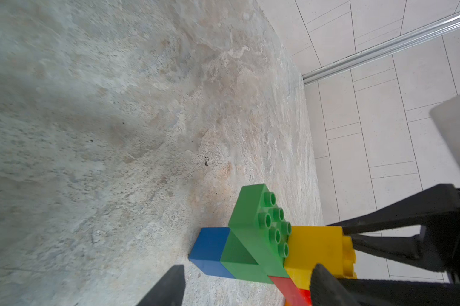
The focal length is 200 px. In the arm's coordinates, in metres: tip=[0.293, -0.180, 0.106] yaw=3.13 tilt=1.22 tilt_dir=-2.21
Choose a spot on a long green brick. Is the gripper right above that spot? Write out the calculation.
Long green brick: pixel (259, 217)
Spot straight below the gripper: (134, 264)
Error right in the picture ≈ 0.014 m
Error up in the picture ≈ 0.024 m
Picture right, in the arm's axes = (cos(yaw), sin(yaw)) = (cos(3.13), sin(3.13)) = (-1.000, 0.012)
Picture up, in the arm's axes = (-sin(yaw), cos(yaw)) = (-0.012, -1.000)
Move = error right × picture right + error up × picture up = 0.014 × (-1.000, 0.012) + 0.024 × (-0.012, -1.000) = (-0.014, -0.024) m
New position = tip + move = (0.293, -0.180) + (-0.014, -0.024) = (0.279, -0.204) m
Length of the move = √((-0.014)² + (-0.024)²) = 0.028 m
Lined up (within 0.02 m)? 0.028 ≥ 0.02, so no
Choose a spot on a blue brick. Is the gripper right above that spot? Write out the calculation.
Blue brick: pixel (211, 249)
Spot straight below the gripper: (134, 264)
Error right in the picture ≈ 0.054 m
Error up in the picture ≈ 0.009 m
Picture right, in the arm's axes = (cos(yaw), sin(yaw)) = (cos(3.13), sin(3.13)) = (-1.000, 0.012)
Picture up, in the arm's axes = (-sin(yaw), cos(yaw)) = (-0.012, -1.000)
Move = error right × picture right + error up × picture up = 0.054 × (-1.000, 0.012) + 0.009 × (-0.012, -1.000) = (-0.054, -0.008) m
New position = tip + move = (0.293, -0.180) + (-0.054, -0.008) = (0.239, -0.188) m
Length of the move = √((-0.054)² + (-0.008)²) = 0.055 m
Lined up (within 0.02 m)? 0.055 ≥ 0.02, so no
